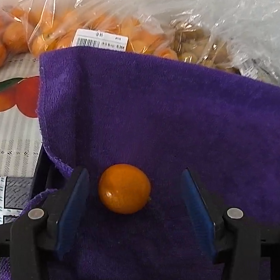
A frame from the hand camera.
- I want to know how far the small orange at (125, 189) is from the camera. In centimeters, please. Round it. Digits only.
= 13
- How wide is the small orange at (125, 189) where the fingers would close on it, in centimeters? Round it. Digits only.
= 3
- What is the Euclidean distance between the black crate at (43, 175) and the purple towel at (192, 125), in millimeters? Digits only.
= 136
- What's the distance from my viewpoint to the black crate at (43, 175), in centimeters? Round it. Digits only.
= 12
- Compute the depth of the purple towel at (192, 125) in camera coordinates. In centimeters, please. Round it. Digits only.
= 20
